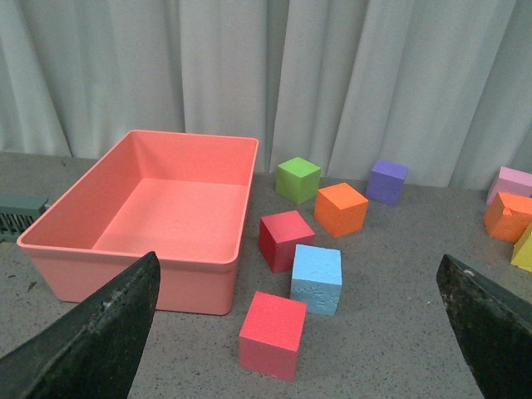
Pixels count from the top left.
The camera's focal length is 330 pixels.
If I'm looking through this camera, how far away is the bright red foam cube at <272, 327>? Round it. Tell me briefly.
Looking through the camera, the bright red foam cube at <272, 327> is about 34 centimeters away.
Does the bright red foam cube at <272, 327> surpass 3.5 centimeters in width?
yes
